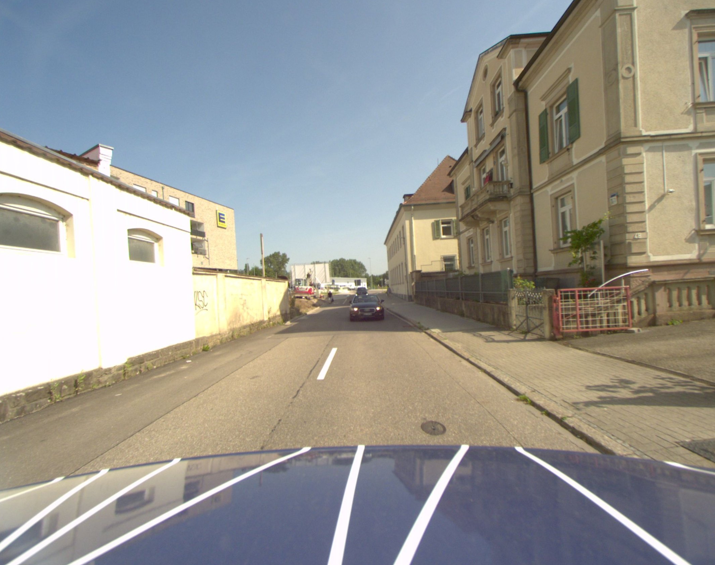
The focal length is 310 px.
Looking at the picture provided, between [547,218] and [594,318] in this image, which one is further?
[547,218]

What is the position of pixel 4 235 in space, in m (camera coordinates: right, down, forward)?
(-5.16, -0.68, 4.60)

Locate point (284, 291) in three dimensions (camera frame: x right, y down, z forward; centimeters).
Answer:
(-445, 56, 1884)

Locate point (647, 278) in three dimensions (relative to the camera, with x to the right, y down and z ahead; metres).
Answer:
(8.38, -0.10, 8.72)

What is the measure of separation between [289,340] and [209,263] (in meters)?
49.3

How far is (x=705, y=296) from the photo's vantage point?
6968 millimetres

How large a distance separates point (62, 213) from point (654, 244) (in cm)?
1404

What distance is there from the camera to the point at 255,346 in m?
10.3

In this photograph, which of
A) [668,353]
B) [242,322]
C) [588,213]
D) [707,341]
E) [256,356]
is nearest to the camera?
[668,353]

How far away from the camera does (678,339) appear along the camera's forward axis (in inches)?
243

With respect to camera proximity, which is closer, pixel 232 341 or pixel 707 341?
pixel 707 341

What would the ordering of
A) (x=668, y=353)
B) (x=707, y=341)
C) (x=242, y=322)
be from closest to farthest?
(x=668, y=353)
(x=707, y=341)
(x=242, y=322)

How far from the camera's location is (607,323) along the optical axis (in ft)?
24.1

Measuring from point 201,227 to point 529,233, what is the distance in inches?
2127

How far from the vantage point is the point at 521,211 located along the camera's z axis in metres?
13.7

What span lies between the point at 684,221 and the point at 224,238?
6085 centimetres

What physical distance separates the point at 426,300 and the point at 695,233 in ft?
45.2

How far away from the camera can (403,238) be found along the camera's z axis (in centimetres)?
2972

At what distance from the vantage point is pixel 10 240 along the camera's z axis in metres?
4.66

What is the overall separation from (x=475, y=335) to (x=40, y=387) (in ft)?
31.1

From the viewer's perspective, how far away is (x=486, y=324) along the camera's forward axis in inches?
427

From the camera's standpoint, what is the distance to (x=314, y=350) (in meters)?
8.99
